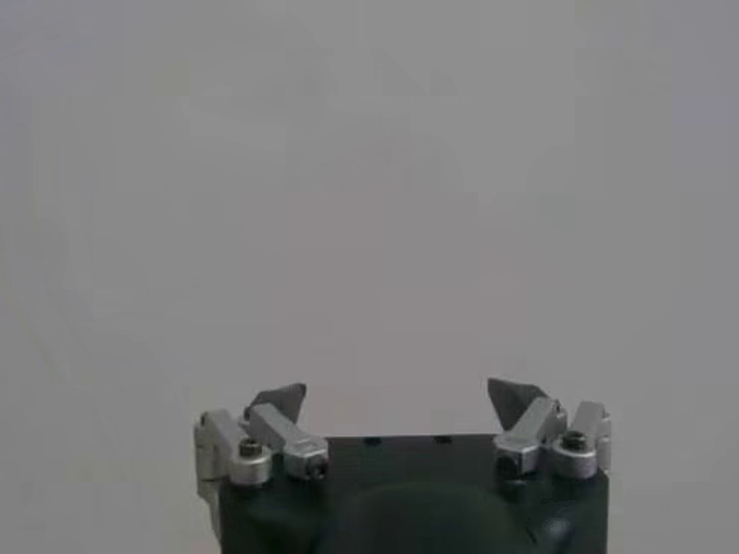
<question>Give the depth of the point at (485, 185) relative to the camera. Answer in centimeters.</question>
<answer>43.4 centimeters</answer>
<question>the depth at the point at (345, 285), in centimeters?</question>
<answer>43.3 centimeters</answer>
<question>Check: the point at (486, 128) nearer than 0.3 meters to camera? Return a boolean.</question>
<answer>false</answer>
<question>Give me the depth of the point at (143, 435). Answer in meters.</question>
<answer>0.441 meters</answer>
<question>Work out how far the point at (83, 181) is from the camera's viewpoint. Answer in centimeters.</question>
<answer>46.0 centimeters</answer>
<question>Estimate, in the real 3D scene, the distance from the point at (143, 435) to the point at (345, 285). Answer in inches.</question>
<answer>8.8 inches</answer>
